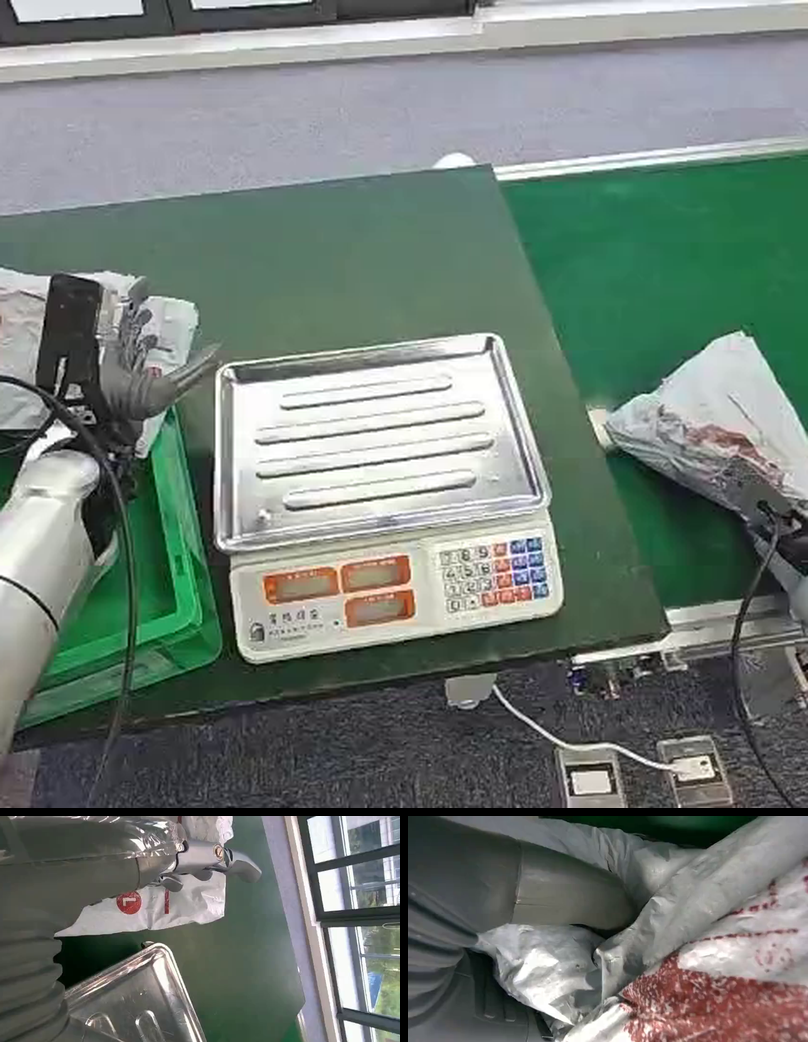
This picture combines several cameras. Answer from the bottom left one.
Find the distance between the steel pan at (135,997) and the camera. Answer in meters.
0.22 metres

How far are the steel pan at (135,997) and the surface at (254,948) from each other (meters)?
0.33 metres

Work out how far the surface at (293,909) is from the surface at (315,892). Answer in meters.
0.45 metres

